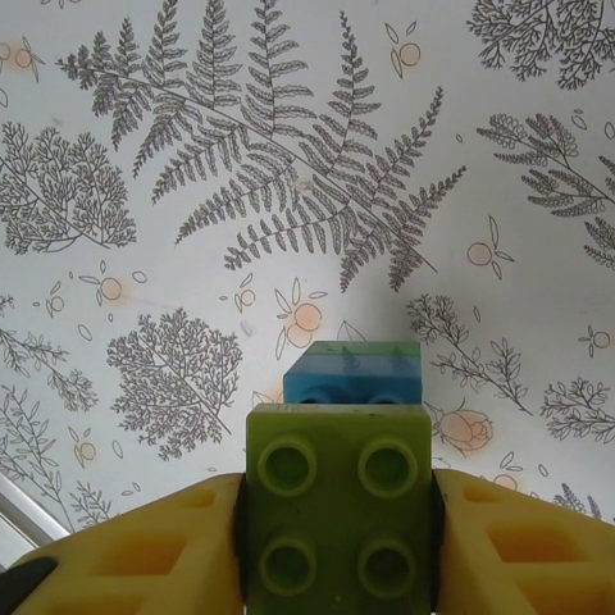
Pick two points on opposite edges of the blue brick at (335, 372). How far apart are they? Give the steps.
Real size ≈ 3.1 cm
Endpoints: (287, 372), (420, 373)
Size in the image = sqrt((420 - 287)^2 + (373 - 372)^2) = 133 px
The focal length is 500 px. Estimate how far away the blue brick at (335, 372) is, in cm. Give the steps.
Distance = focal length * real size / size in the image = 500 * 3.1 / 133 = 11.7 cm
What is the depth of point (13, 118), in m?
0.198
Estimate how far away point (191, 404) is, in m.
0.203
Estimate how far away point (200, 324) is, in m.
0.198
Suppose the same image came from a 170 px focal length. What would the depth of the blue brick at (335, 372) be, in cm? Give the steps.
Distance = focal length * real size / size in the image = 170 * 3.1 / 133 = 4.0 cm
